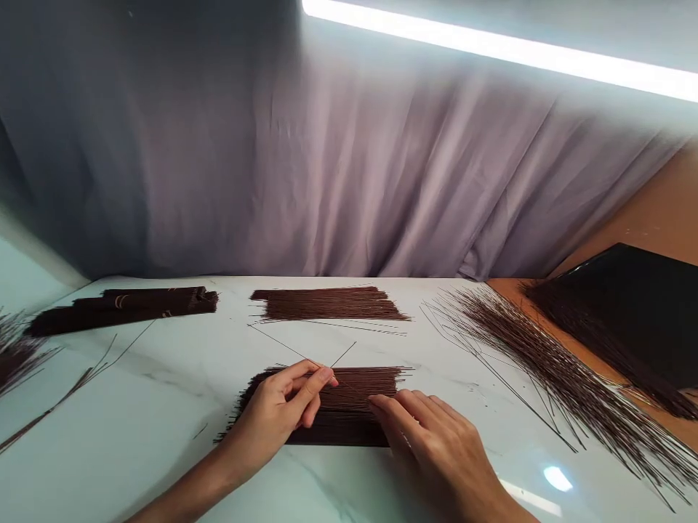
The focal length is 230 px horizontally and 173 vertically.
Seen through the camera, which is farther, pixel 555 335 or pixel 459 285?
pixel 459 285

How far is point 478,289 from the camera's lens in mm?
604

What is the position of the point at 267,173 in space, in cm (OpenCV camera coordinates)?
(-15.0, -21.4, 40.1)

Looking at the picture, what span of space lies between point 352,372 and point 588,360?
0.396m

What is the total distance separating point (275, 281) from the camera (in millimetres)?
590

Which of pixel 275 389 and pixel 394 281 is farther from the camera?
pixel 394 281

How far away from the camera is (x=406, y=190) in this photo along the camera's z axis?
0.512 m

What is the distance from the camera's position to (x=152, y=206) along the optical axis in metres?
0.421

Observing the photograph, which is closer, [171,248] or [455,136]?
[455,136]

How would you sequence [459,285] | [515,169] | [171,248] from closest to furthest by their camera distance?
[515,169]
[171,248]
[459,285]

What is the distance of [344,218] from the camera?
52.5 cm

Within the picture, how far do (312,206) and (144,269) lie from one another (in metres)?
0.506

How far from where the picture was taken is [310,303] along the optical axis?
50.2 cm

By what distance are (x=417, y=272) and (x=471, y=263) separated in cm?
13.6

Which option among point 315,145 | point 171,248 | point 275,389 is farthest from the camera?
point 171,248

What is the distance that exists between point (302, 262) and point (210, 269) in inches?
9.83

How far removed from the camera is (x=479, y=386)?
1.180ft

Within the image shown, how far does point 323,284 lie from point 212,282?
0.962ft

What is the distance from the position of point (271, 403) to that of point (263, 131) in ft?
1.639

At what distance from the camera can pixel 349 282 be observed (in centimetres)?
59.5

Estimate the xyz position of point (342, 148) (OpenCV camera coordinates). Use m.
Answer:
(-0.014, -0.290, 0.430)

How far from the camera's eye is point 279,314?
0.464 m

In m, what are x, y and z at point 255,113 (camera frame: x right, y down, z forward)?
(-0.154, -0.325, 0.355)
